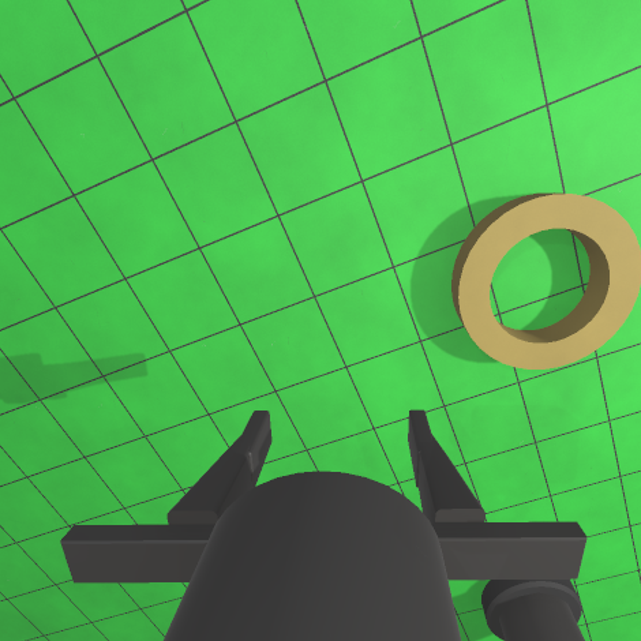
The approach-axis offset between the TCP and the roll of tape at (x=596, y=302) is 110 millimetres.
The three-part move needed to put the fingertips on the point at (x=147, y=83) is 118 millimetres left, 153 millimetres up and 128 millimetres forward.
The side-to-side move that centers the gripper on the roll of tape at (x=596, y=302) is 166 millimetres right.
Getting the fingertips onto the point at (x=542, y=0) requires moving 110 millimetres right, 193 millimetres up and 123 millimetres forward.
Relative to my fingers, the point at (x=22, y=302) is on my left.
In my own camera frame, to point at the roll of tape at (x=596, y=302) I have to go up.
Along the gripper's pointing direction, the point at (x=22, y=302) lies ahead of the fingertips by 135 millimetres.
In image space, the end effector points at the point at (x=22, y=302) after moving up.
